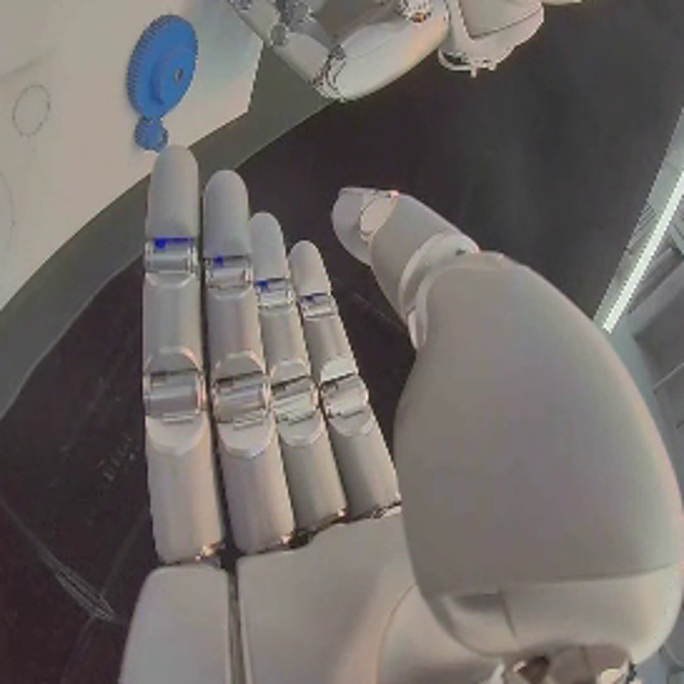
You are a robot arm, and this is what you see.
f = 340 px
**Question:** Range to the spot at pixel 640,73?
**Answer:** About 60.1 cm.

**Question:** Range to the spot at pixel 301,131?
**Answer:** About 82.1 cm.

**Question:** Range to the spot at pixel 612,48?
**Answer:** About 59.4 cm.

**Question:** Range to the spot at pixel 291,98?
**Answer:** About 47.9 cm.

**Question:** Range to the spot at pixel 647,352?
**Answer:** About 205.3 cm.

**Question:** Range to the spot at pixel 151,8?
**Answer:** About 16.4 cm.

